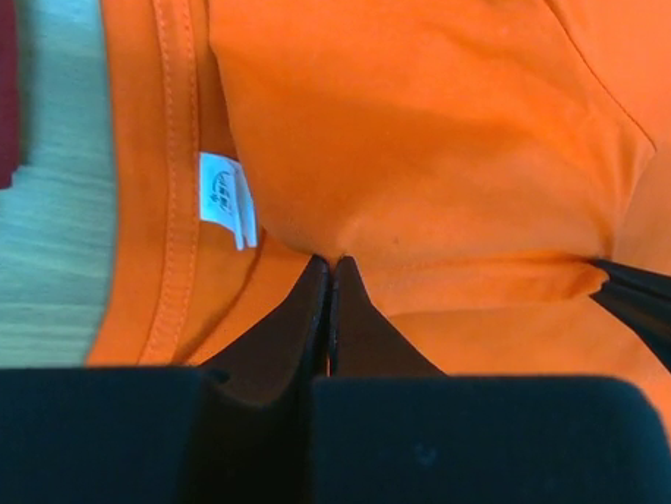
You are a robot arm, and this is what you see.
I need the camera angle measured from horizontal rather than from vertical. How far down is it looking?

62 degrees

